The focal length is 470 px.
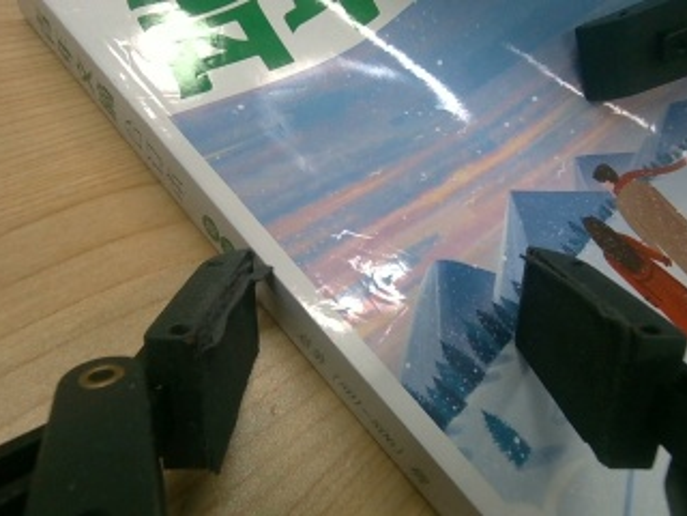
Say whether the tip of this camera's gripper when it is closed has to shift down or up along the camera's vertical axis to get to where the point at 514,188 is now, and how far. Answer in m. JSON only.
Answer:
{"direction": "up", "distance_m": 0.026}

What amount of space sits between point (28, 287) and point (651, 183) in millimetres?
167

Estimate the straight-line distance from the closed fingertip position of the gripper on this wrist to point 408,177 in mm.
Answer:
28

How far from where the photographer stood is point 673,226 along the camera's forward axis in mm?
129

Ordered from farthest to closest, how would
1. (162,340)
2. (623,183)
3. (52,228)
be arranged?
(623,183) > (52,228) > (162,340)

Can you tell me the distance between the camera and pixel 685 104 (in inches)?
6.33

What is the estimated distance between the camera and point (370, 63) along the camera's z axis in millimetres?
138

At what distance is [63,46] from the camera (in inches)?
4.97

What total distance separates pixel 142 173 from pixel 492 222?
9.2cm

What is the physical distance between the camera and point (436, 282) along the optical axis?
0.10 meters

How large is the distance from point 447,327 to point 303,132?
57 mm

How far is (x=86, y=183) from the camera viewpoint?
118 millimetres

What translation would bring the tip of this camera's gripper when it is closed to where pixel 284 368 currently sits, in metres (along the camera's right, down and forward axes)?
(-0.022, 0.018, -0.007)

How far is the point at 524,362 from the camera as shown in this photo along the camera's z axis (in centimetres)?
9.4

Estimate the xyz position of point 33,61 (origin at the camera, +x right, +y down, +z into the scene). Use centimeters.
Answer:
(-9.1, -5.8, 13.5)

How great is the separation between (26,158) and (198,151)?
0.173ft

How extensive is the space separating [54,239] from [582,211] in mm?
132

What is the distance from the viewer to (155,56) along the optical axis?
11.1 cm

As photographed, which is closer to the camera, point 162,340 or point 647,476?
point 162,340

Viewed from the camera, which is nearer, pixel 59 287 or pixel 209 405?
pixel 209 405

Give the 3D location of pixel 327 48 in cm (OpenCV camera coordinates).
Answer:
(-0.5, -6.1, 13.6)

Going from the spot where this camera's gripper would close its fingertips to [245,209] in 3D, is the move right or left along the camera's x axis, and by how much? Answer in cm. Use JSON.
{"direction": "left", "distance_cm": 2.8}

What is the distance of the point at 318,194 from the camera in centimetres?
10.3

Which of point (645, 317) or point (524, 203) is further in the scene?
point (524, 203)

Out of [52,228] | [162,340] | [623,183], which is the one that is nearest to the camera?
[162,340]

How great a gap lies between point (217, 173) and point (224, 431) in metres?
0.05

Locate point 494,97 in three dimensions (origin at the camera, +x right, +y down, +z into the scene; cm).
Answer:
(4.7, -5.0, 14.5)
